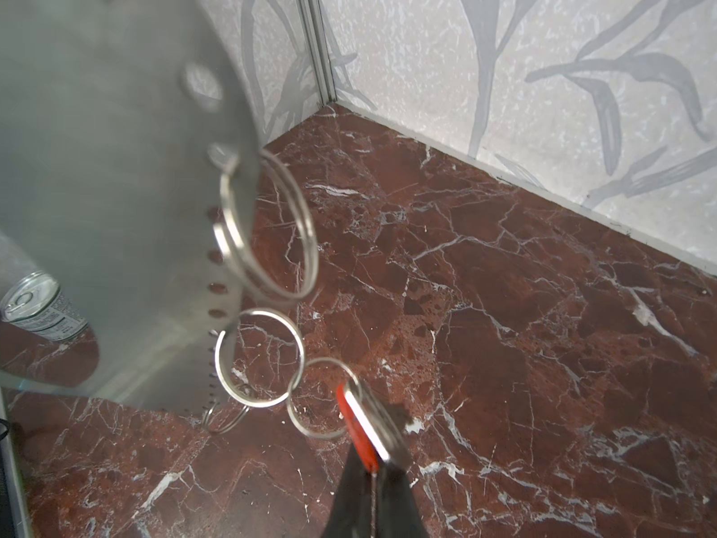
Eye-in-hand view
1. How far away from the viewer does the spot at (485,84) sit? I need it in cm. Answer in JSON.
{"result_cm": 46.6}
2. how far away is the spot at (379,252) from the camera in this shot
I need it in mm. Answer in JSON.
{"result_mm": 449}
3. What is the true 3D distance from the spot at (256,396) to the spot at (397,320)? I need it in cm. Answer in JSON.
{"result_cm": 18.7}
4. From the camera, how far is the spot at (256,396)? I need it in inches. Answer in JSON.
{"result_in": 14.2}
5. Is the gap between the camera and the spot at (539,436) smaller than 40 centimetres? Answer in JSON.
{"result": true}
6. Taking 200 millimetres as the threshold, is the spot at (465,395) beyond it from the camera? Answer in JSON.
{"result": true}
